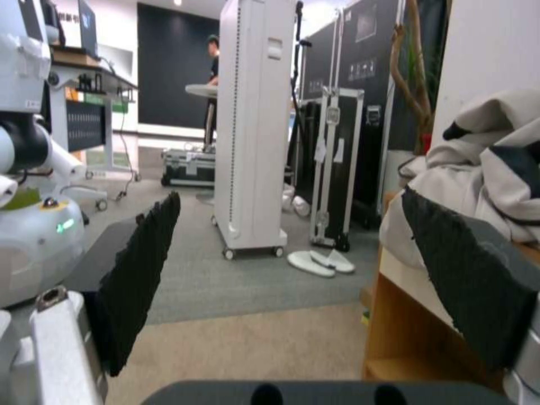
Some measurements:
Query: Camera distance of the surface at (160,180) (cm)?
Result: 288.5 cm
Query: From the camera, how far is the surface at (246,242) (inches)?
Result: 58.1 in
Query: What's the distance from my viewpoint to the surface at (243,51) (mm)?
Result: 1328 mm
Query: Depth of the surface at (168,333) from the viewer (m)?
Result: 0.936 m
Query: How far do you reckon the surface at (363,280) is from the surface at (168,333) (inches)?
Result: 37.7 in
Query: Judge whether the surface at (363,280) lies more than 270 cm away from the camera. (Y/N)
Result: N
